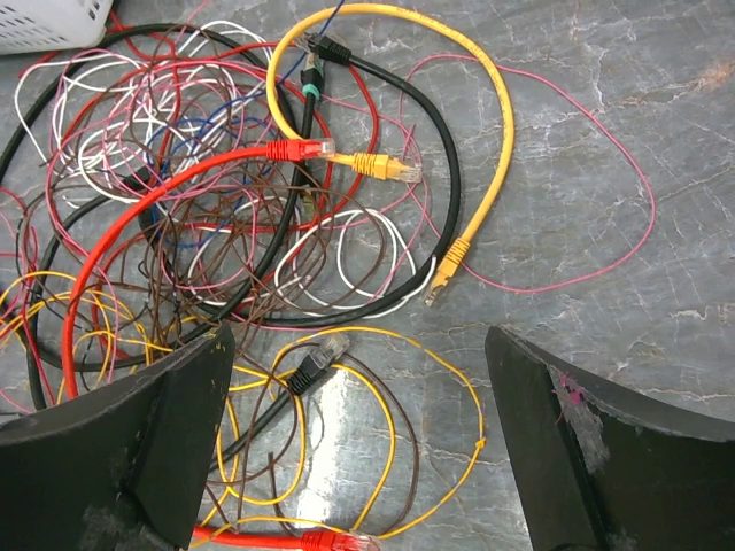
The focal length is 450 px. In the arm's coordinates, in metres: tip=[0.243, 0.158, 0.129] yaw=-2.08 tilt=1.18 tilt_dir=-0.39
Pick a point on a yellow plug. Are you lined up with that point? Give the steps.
Yellow plug: at (450, 263)
Going straight down, the gripper lands at: (418, 370)
Offset right in the image ≈ 0.023 m
Offset up in the image ≈ 0.057 m
Image right, in the arm's axes = (cos(yaw), sin(yaw)) = (cos(-2.08), sin(-2.08)) = (-0.487, -0.873)
Image up, in the arm's axes = (-sin(yaw), cos(yaw)) = (0.873, -0.487)
Move = offset right · image right + offset up · image up = 0.023 · (-0.487, -0.873) + 0.057 · (0.873, -0.487) = (0.039, -0.048) m
Goal = tip + move = (0.243, 0.158) + (0.039, -0.048) = (0.282, 0.110) m
Length of the move = √(0.039² + (-0.048)²) = 0.062 m
Lined up (within 0.02 m)? 0.062 ≥ 0.02, so no
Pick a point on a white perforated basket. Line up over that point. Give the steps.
White perforated basket: at (35, 25)
Going straight down, the gripper lands at: (418, 370)
Offset right in the image ≈ -0.287 m
Offset up in the image ≈ 0.274 m
Image right, in the arm's axes = (cos(yaw), sin(yaw)) = (cos(-2.08), sin(-2.08)) = (-0.487, -0.873)
Image up, in the arm's axes = (-sin(yaw), cos(yaw)) = (0.873, -0.487)
Move = offset right · image right + offset up · image up = -0.287 · (-0.487, -0.873) + 0.274 · (0.873, -0.487) = (0.379, 0.117) m
Goal = tip + move = (0.243, 0.158) + (0.379, 0.117) = (0.622, 0.275) m
Length of the move = √(0.379² + 0.117²) = 0.397 m
Lined up already (within 0.02 m)? 0.397 ≥ 0.02, so no
